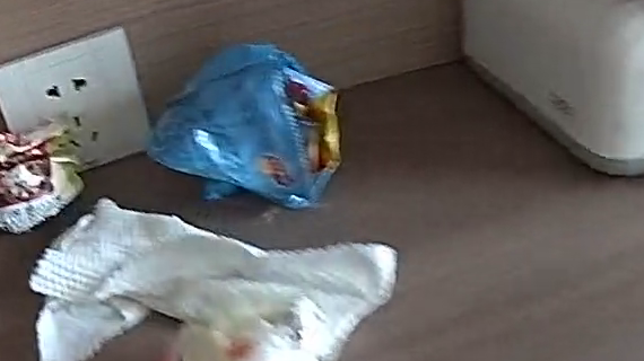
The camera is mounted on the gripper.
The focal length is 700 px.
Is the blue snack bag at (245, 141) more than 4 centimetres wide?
Yes
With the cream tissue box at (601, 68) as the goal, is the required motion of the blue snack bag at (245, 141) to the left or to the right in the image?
Right
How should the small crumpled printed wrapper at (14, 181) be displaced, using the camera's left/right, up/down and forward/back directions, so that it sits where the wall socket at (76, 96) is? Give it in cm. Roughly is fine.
2 centimetres right; 5 centimetres up; 4 centimetres forward
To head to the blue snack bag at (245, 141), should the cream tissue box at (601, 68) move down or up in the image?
Down
